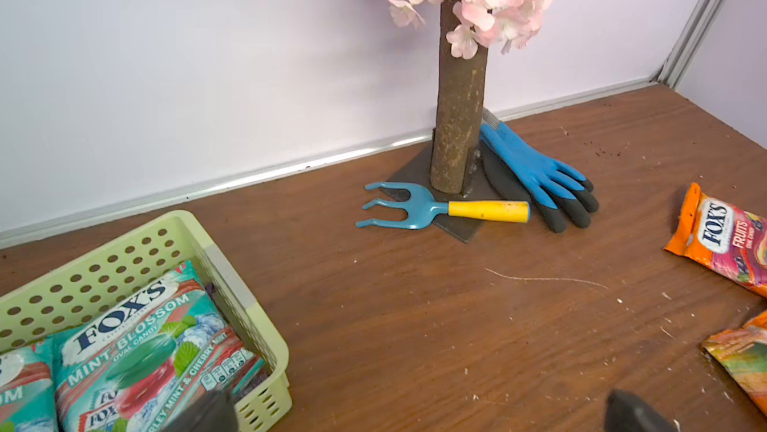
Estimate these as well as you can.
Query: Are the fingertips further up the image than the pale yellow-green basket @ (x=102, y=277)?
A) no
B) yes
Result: A) no
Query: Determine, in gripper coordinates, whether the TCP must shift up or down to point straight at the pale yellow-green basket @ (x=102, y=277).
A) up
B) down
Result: B) down
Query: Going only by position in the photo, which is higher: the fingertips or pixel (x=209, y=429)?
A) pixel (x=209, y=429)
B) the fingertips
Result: B) the fingertips
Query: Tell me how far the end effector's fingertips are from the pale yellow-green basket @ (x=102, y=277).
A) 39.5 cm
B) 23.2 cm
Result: A) 39.5 cm
